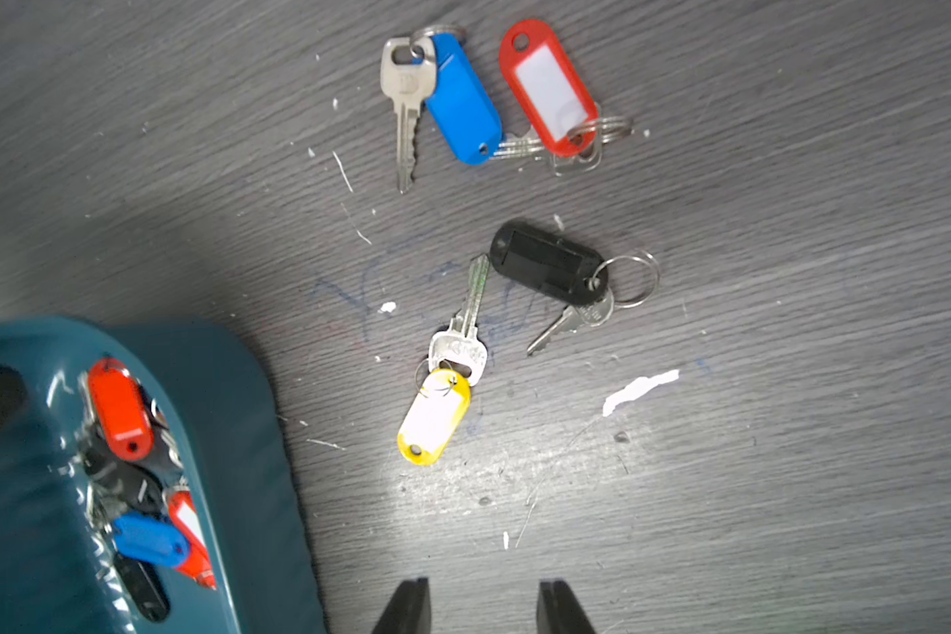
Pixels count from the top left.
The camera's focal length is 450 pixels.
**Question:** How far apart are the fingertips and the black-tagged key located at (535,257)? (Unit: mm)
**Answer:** 119

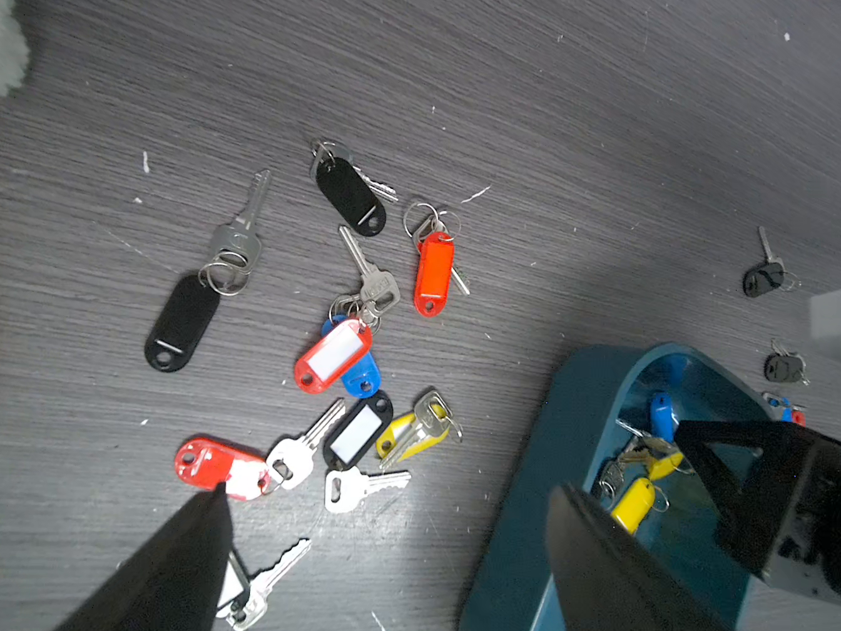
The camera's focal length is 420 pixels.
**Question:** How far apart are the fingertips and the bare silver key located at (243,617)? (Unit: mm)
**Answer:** 189

